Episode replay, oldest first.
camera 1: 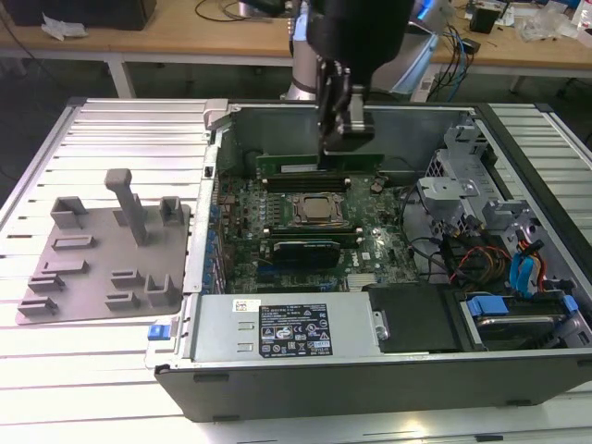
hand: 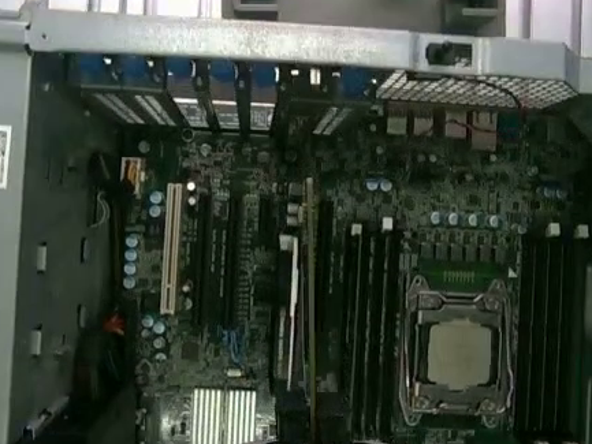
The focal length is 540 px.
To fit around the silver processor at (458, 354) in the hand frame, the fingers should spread 44 millimetres.
